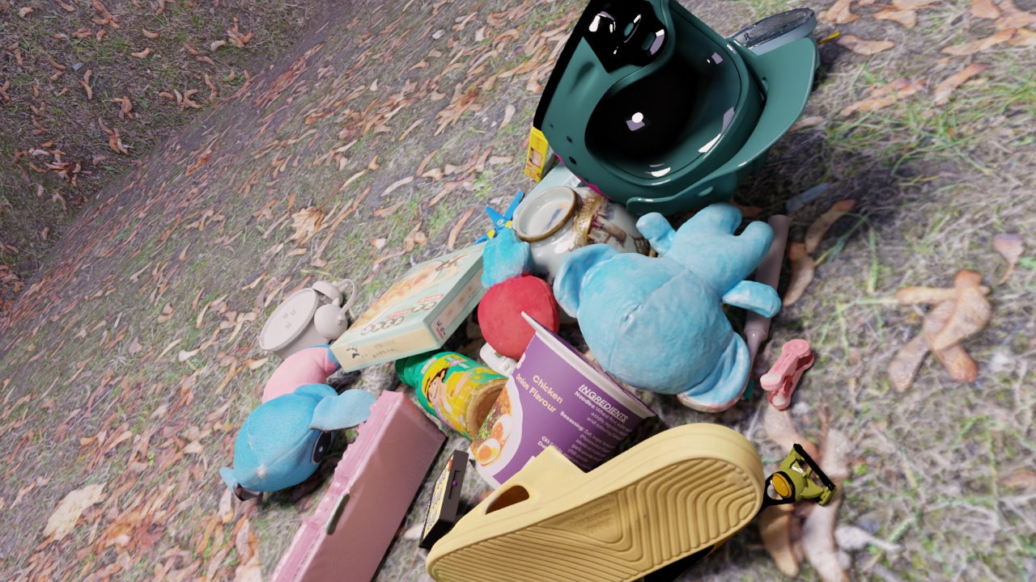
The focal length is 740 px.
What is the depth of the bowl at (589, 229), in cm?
77.1
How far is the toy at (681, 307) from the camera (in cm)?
61.2
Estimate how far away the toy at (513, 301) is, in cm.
72.4
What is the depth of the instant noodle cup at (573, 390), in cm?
61.0
